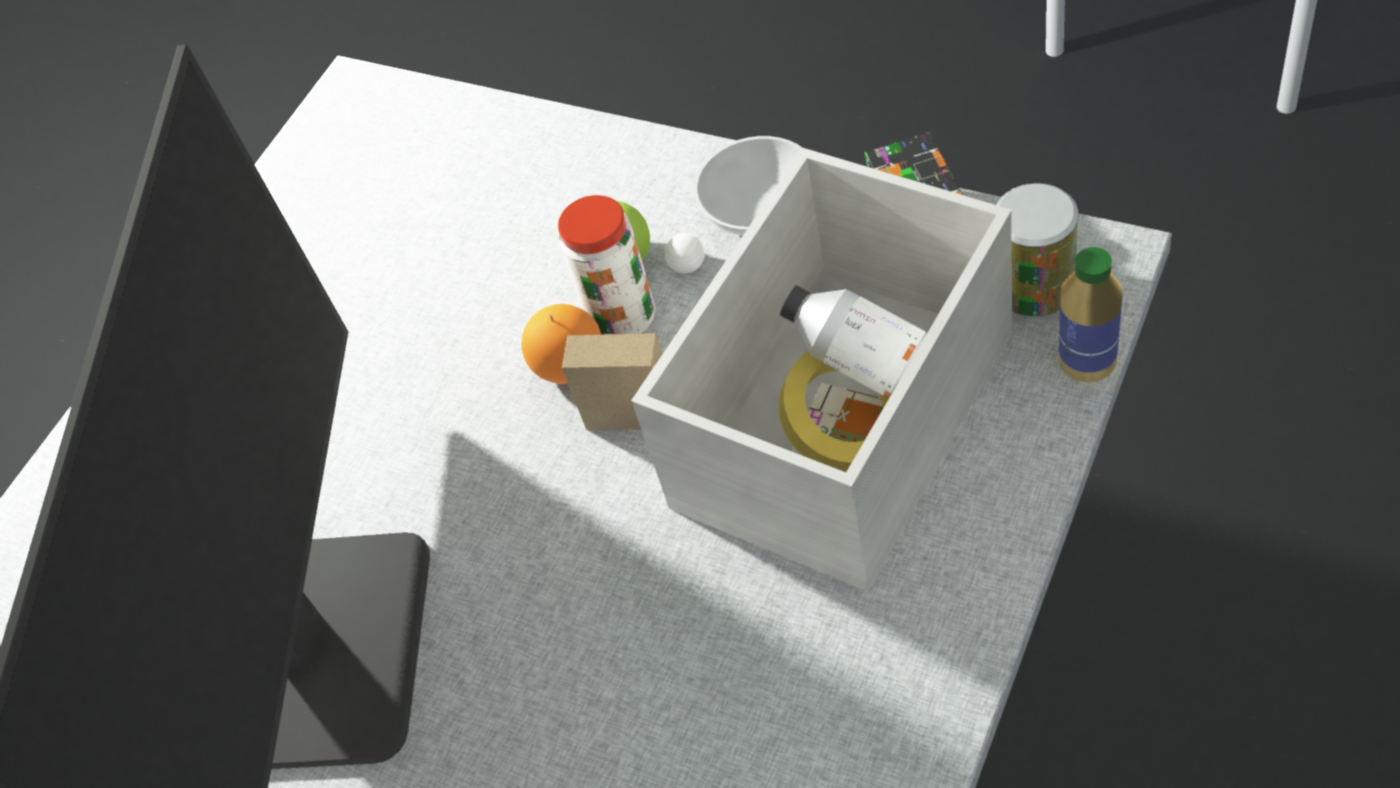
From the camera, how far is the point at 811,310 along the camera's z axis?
133.3cm

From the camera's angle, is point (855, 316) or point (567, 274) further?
point (567, 274)

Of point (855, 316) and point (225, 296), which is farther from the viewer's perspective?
point (855, 316)

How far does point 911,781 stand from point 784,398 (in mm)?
334

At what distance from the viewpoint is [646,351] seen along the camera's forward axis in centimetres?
140.1

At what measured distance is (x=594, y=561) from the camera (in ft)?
4.597

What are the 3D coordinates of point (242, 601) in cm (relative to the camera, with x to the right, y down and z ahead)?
(-35.4, 16.0, 122.2)

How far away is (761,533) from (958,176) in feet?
4.167

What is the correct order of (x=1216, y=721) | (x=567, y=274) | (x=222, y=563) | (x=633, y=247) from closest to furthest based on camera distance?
1. (x=222, y=563)
2. (x=633, y=247)
3. (x=567, y=274)
4. (x=1216, y=721)

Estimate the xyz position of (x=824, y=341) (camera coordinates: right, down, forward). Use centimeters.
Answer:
(10.4, -4.4, 132.4)

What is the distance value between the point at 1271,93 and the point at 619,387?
4.953 feet

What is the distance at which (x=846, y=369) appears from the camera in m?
1.332

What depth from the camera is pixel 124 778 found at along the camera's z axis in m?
1.026

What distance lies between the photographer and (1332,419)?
2.129 meters

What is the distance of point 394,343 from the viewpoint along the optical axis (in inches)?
62.46

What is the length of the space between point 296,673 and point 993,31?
176.2cm

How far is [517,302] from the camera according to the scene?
5.221 ft
